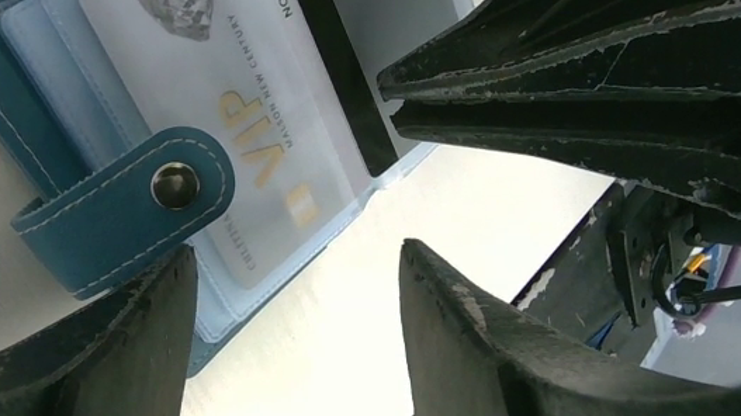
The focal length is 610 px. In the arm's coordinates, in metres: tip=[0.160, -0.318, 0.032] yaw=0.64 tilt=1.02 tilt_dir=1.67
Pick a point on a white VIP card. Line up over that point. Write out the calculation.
White VIP card: pixel (196, 14)
Going straight down, the gripper lands at: (265, 247)
Error right in the image ≈ -0.021 m
Error up in the image ≈ 0.058 m
Image right, in the arm's axes = (cos(yaw), sin(yaw)) = (cos(0.64), sin(0.64)) = (0.802, 0.597)
Image up, in the arm's axes = (-sin(yaw), cos(yaw)) = (-0.597, 0.802)
Move = error right * image right + error up * image up = -0.021 * (0.802, 0.597) + 0.058 * (-0.597, 0.802) = (-0.051, 0.034) m
Target = tip + move = (0.160, -0.318) + (-0.051, 0.034) = (0.109, -0.284) m
Distance to move = sqrt((-0.051)^2 + 0.034^2) = 0.061 m
Lined up to begin with (within 0.02 m)? 0.061 >= 0.02, so no
